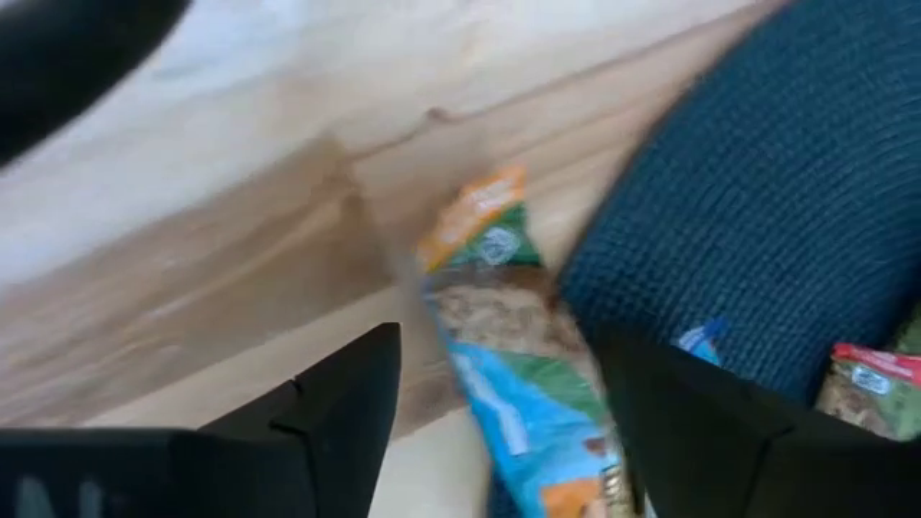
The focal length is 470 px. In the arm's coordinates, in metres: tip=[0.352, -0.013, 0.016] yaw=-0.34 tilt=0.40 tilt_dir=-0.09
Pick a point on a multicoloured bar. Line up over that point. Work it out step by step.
Multicoloured bar: pixel (507, 338)
Going straight down, the gripper lands at: (502, 341)
Gap right in the image ≈ 0.001 m
Gap up in the image ≈ 0.000 m
Image right, in the arm's axes = (cos(yaw), sin(yaw)) = (cos(-0.34), sin(-0.34)) = (0.943, -0.333)
Image up, in the arm's axes = (-sin(yaw), cos(yaw)) = (0.333, 0.943)
Move = gap right × image right + gap up × image up = 0.001 × (0.943, -0.333) + 0.000 × (0.333, 0.943) = (0.001, 0.000) m
New position = tip + move = (0.352, -0.013) + (0.001, 0.000) = (0.353, -0.013) m
Distance to move = √(0.001² + 0.000²) = 0.001 m
Lined up to begin with (within 0.02 m)? 0.001 < 0.02, so yes
